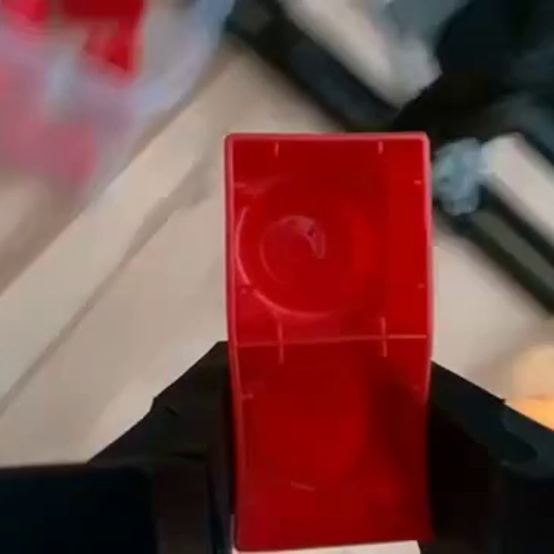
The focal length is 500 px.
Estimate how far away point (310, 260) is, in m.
0.07
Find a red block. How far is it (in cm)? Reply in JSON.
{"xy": [328, 333], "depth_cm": 7.5}
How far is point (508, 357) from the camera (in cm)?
46.3
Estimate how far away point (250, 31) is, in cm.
44.1
